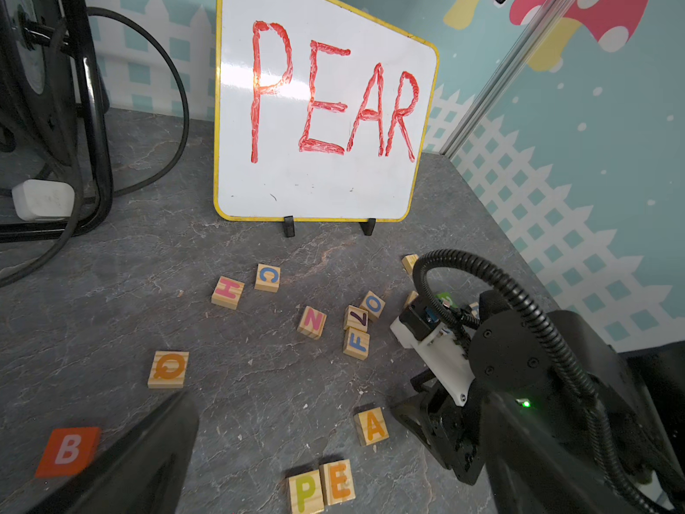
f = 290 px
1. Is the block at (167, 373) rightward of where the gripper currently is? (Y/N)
N
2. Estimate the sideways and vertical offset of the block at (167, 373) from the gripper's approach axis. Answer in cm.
left by 16.1 / down by 14.2
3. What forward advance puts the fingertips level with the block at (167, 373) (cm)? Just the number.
13.6
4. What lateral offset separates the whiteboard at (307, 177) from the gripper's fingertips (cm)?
left by 4.1
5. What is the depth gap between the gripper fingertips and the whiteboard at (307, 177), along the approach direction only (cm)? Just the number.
37.0
